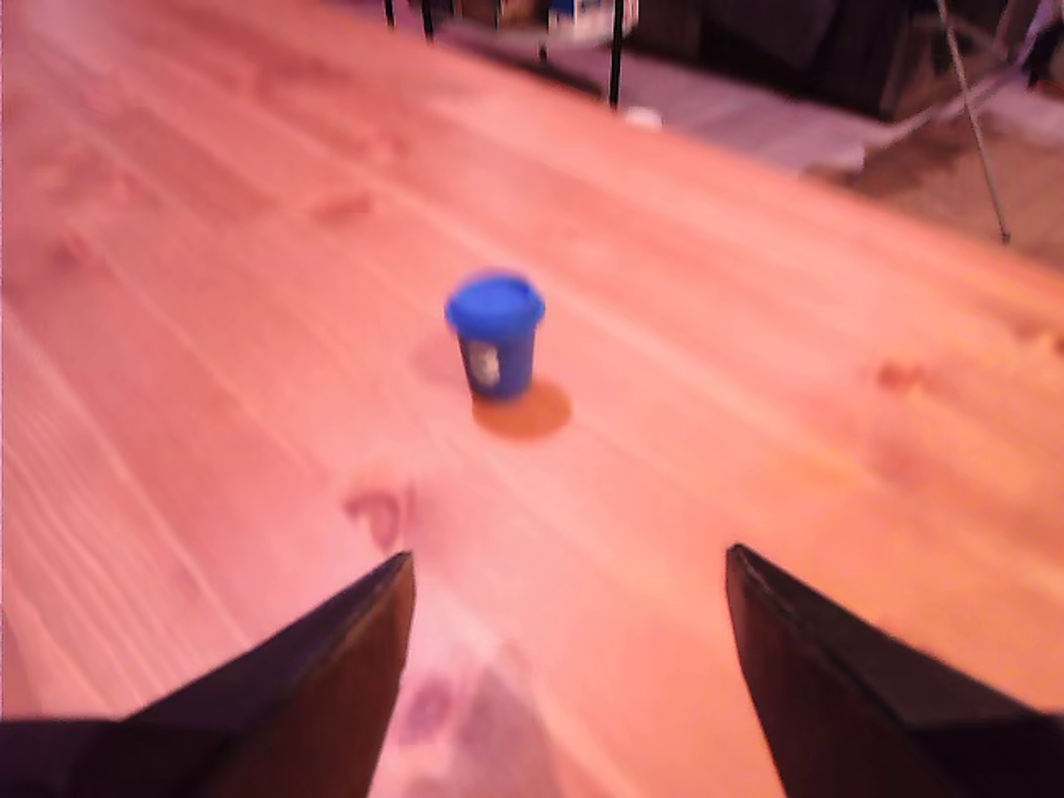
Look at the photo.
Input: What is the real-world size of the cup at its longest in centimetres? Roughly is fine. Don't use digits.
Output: five centimetres
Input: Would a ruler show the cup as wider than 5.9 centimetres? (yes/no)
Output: no
